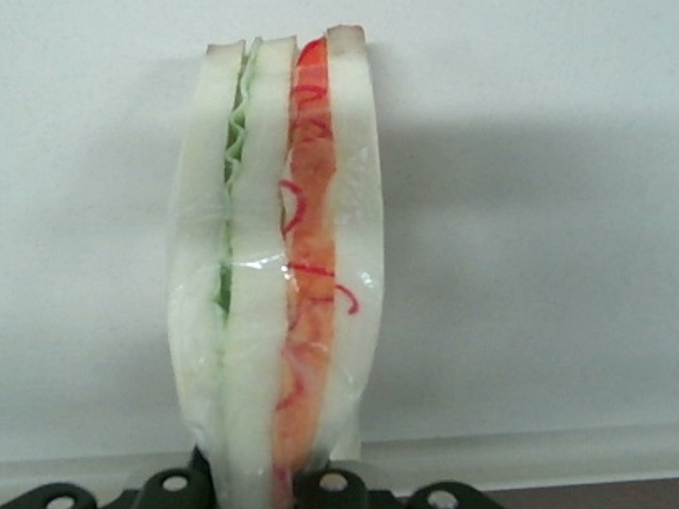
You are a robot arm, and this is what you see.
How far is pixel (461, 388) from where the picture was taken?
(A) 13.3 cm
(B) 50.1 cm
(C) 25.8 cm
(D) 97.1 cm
C
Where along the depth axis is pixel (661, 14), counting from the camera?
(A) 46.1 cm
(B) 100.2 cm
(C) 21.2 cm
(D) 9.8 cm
C
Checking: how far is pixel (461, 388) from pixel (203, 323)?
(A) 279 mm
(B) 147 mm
B
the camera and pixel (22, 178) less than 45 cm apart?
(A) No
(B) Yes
B
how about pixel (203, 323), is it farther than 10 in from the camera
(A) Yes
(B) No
B
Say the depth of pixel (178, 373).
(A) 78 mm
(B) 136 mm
B
